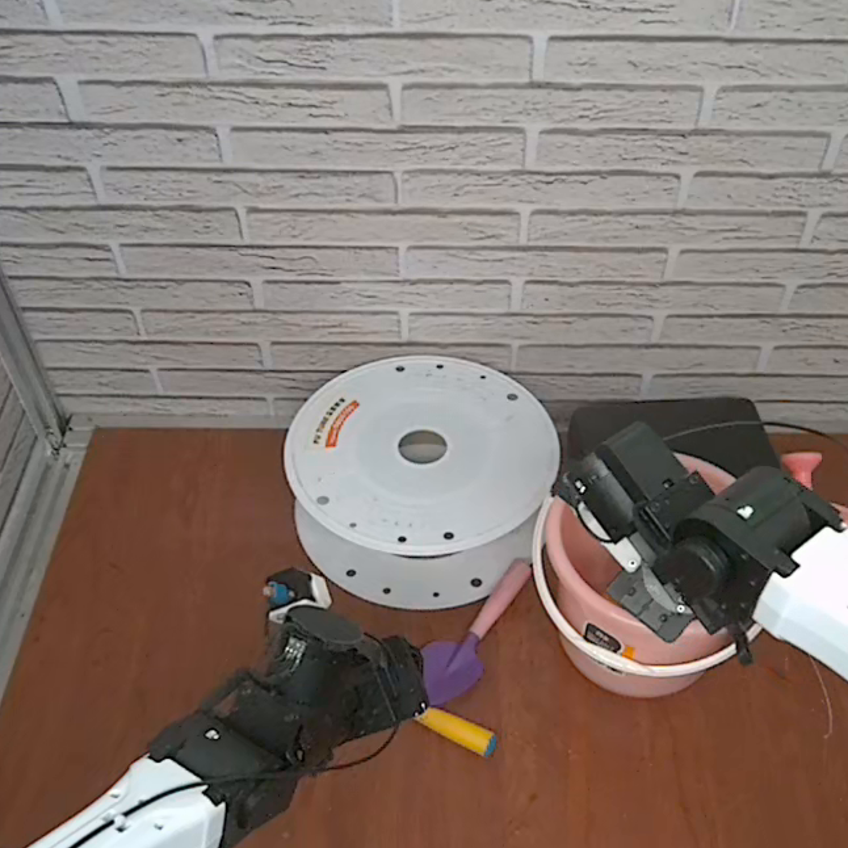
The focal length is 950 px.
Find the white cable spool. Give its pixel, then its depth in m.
(414, 485), 1.046 m
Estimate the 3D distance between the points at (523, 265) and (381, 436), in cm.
25.2
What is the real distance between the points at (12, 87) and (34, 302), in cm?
26.5
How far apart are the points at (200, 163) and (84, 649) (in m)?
0.527
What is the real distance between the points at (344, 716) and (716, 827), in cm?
40.3
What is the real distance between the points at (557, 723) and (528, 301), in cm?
49.2
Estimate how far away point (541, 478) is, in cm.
104.4
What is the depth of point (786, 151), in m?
0.974
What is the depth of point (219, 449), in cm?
122.1
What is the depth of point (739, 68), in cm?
91.0
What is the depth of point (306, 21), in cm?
87.8
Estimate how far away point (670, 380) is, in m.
1.213
